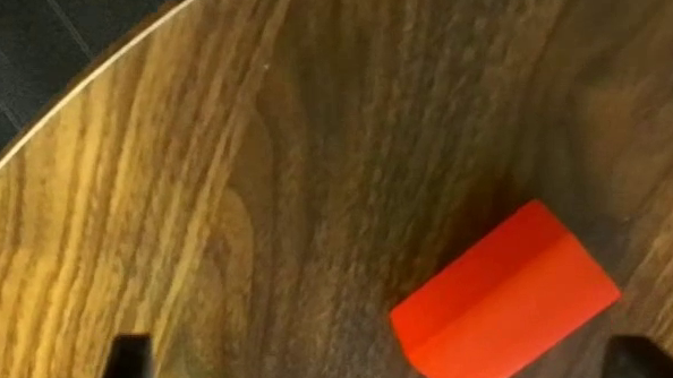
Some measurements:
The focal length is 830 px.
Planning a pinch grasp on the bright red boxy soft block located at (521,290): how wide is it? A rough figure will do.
Around 0.04 m
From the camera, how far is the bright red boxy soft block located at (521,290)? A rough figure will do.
Around 0.24 m
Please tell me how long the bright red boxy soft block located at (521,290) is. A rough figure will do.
Around 0.06 m
